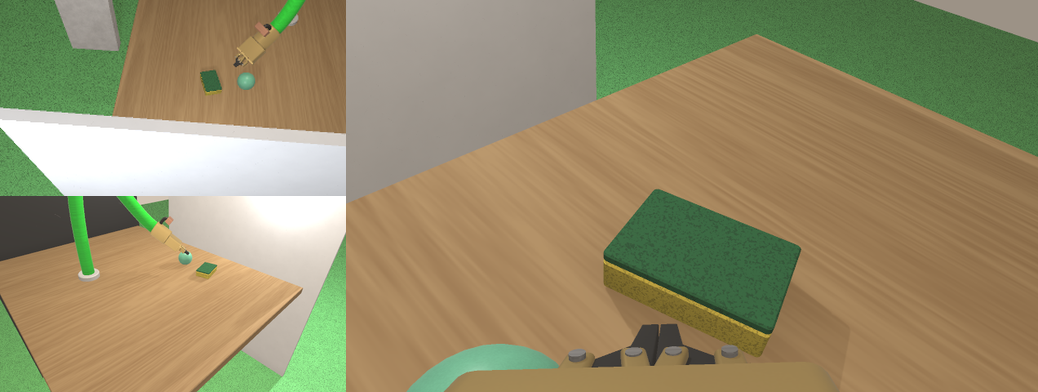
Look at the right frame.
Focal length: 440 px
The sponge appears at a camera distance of 23.2 centimeters.
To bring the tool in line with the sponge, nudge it right.
